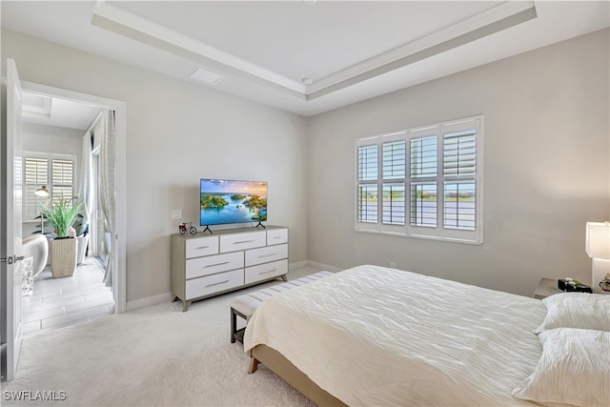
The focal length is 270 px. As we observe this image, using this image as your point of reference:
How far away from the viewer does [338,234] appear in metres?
4.69

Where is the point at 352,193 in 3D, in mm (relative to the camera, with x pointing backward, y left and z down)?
(-4484, -779, -173)

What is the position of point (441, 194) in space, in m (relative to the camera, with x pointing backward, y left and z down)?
(-3.50, -1.76, -0.11)

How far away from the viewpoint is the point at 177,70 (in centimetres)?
322

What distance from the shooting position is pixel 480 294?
2072 millimetres

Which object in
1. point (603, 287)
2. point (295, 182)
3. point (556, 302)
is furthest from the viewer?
point (295, 182)

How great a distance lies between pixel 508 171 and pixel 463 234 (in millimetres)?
854

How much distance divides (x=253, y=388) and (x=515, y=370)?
1578 millimetres

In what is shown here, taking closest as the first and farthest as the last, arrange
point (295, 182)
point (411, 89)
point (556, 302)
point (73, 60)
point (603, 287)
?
point (556, 302) → point (603, 287) → point (73, 60) → point (411, 89) → point (295, 182)

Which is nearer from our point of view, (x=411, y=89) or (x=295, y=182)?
(x=411, y=89)

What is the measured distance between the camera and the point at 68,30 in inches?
98.3

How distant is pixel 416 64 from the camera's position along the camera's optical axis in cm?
307

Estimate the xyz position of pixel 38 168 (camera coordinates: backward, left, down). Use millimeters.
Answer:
(-5633, 5526, -731)

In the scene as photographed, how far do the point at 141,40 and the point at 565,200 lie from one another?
4443 mm

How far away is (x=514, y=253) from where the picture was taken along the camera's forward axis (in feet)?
9.75

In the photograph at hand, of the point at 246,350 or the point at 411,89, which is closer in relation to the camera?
the point at 246,350

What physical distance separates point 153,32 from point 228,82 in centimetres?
100

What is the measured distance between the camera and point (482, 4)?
2365mm

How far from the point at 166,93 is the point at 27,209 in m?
4.67

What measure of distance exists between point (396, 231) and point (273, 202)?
6.74 ft

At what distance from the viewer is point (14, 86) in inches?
79.7

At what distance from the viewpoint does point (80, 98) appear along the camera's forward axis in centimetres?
282

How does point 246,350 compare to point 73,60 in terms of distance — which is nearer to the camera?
point 246,350
